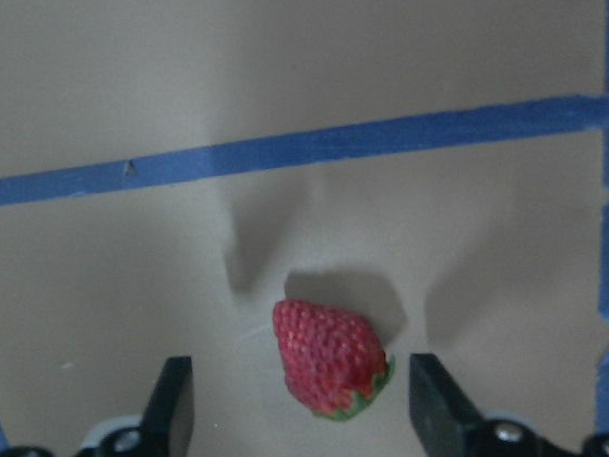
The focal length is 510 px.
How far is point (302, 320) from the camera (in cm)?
15.2
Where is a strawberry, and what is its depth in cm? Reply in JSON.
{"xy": [338, 370], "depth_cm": 14.3}
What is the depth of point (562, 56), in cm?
12.5
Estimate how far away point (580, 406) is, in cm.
15.7
